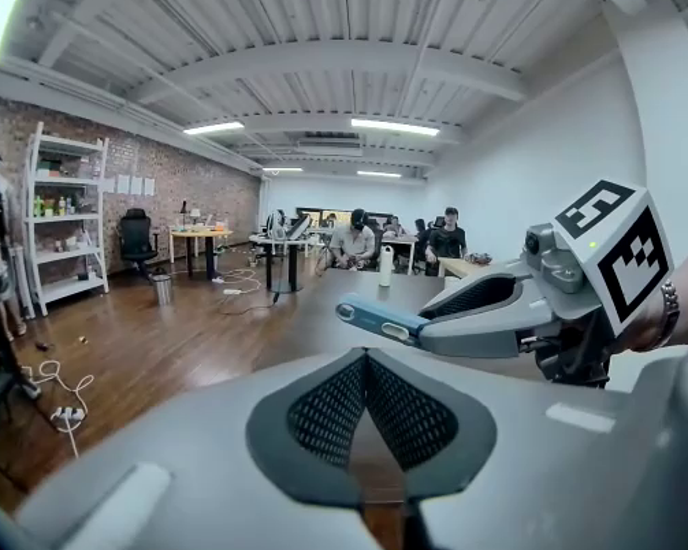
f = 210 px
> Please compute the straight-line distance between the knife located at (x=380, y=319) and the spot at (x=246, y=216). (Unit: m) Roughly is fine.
About 7.26 m.
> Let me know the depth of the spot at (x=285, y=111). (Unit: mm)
It's roughly 3067 mm from the lens.
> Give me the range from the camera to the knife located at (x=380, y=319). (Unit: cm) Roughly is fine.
About 17 cm from the camera.
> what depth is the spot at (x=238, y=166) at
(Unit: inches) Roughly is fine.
Around 202 in.
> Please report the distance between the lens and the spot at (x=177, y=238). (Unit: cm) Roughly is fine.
385 cm or so.
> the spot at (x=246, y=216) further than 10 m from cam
no
